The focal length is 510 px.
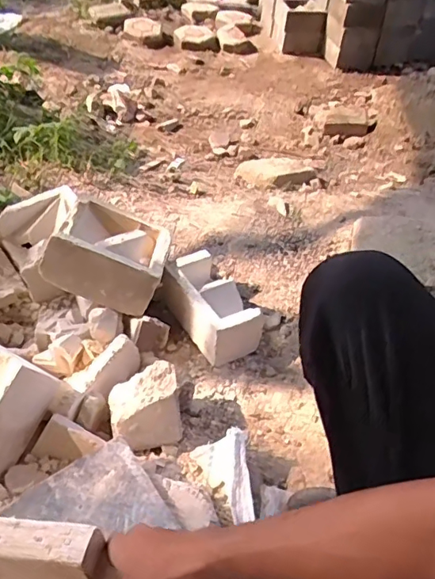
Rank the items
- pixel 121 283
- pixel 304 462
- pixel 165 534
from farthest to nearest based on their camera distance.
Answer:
pixel 121 283, pixel 304 462, pixel 165 534

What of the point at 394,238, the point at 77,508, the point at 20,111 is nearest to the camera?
the point at 77,508

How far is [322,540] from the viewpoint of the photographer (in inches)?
15.60

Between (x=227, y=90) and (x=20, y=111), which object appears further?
(x=227, y=90)

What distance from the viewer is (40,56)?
232.7 cm

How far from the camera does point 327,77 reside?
2550 mm

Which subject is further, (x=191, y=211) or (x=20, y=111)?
(x=20, y=111)

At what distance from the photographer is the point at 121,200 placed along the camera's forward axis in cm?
127.7

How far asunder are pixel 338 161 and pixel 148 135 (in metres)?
0.734

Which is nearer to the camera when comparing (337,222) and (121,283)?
(121,283)

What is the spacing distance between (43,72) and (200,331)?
1.845 meters

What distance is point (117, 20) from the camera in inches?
99.80

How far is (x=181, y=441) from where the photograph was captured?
801 millimetres

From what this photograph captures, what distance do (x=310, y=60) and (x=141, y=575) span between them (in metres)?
2.553

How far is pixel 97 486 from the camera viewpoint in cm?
68.3

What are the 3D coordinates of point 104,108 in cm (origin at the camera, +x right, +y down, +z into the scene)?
(-44.6, -70.9, 202.4)

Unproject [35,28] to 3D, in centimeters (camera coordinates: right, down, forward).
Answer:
(-86.8, -123.9, 245.8)

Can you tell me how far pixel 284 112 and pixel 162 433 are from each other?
1689 millimetres

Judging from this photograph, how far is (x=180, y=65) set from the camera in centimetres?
240.8

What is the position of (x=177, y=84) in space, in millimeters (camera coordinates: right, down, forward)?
(-178, -918, 2317)

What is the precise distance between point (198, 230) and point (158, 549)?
78.7 centimetres

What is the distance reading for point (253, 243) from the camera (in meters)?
1.184

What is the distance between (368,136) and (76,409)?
1.645 meters
